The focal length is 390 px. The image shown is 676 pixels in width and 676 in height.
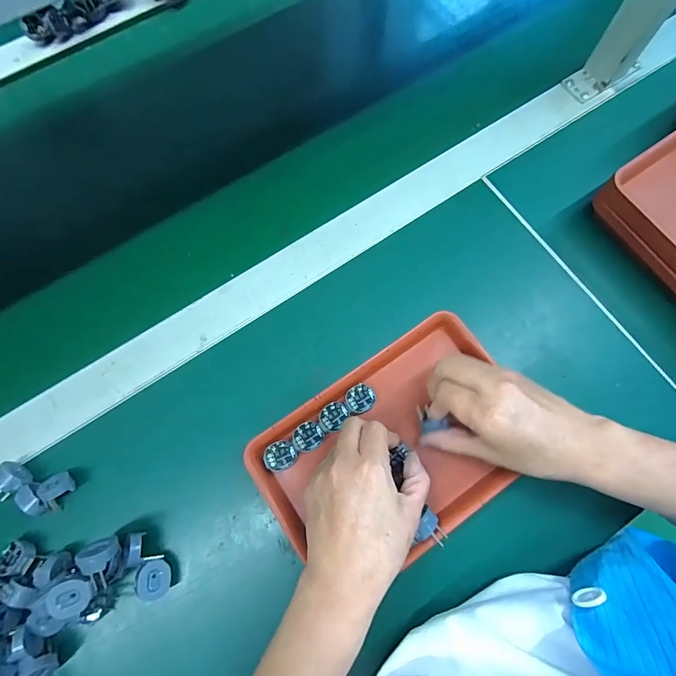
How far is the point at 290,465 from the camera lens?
0.351 meters

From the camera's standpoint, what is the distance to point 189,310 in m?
0.397

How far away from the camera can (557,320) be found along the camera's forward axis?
1.299ft

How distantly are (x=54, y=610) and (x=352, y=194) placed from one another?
1.654 ft

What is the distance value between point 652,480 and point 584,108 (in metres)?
0.427

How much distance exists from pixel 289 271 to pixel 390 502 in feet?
0.794

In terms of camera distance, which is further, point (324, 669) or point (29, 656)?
point (29, 656)

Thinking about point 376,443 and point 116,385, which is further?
point 116,385

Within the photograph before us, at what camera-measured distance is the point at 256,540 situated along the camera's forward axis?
0.342m

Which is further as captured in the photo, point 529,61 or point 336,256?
point 529,61

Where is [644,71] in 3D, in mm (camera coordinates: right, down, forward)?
(370, -322, 471)

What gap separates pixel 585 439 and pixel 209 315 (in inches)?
13.53

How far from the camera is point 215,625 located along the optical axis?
324mm

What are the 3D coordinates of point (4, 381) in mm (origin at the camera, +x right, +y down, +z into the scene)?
(-365, 48, 428)

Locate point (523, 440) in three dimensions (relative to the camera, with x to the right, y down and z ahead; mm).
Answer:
(132, 73, 279)

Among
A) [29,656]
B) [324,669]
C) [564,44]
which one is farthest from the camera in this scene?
[564,44]

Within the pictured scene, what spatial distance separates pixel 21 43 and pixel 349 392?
62.7 centimetres

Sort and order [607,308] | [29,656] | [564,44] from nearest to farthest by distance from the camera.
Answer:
[29,656]
[607,308]
[564,44]

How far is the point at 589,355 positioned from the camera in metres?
0.385

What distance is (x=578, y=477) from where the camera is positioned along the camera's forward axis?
28.0 cm

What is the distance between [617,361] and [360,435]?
0.274 m

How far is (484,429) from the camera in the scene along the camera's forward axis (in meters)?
0.283

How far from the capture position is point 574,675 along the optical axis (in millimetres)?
211
